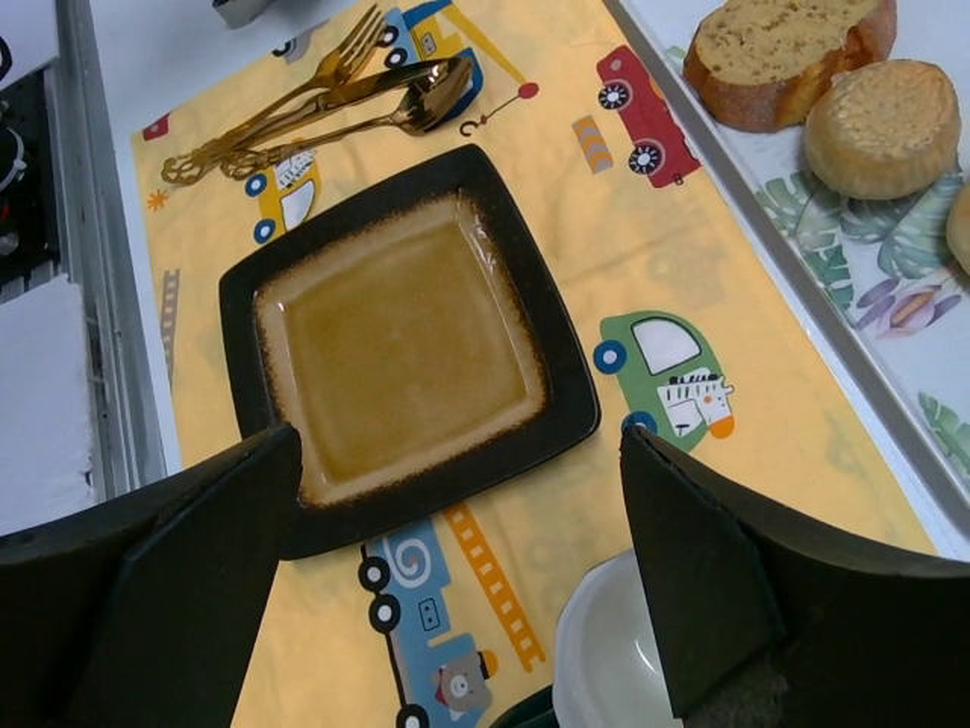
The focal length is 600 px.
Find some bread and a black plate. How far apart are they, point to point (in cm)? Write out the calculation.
Bread: pixel (884, 129), depth ~ 27.0 cm
Black plate: pixel (567, 417), depth ~ 29.6 cm
Gap across the image ~ 19.6 cm
Depth gap = 29.6 - 27.0 = 2.6 cm
Distance = sqrt(gap across the image**2 + depth gap**2) = sqrt(19.6**2 + 2.6**2) = 19.8 cm
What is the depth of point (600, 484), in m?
0.305
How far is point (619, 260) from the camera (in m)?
0.334
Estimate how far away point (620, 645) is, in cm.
20.1
